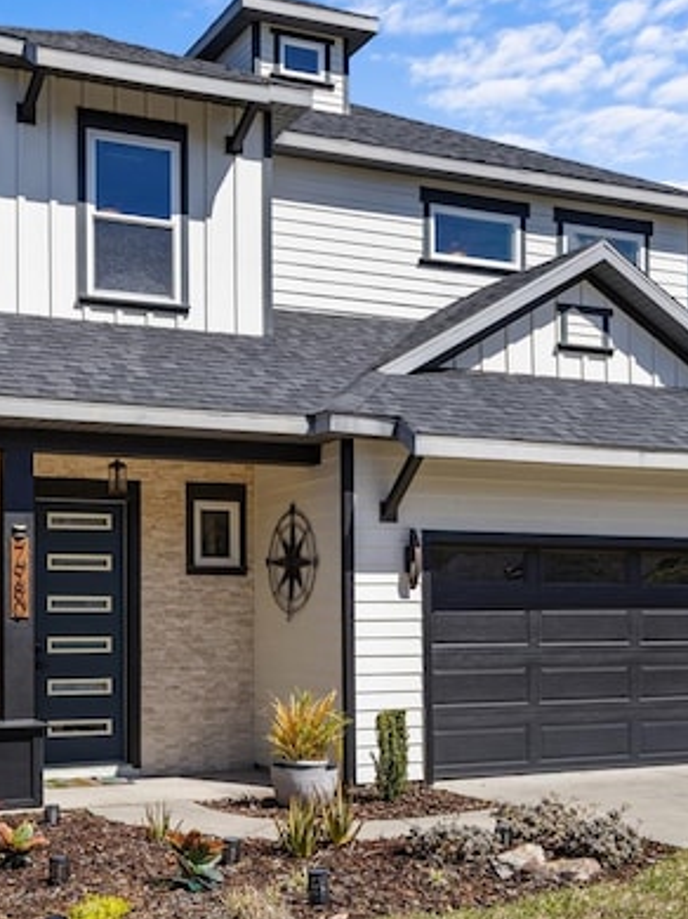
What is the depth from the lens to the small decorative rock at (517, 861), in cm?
737.5
